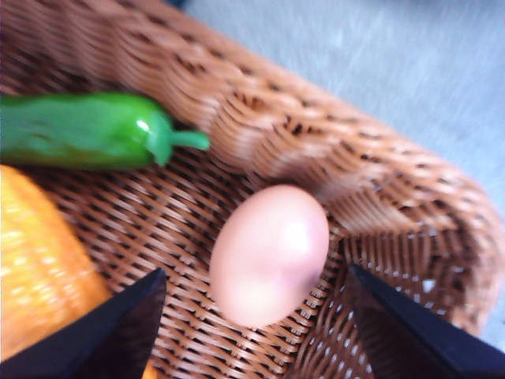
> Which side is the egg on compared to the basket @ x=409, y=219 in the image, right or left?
left
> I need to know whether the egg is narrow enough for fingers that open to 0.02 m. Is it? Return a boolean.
False
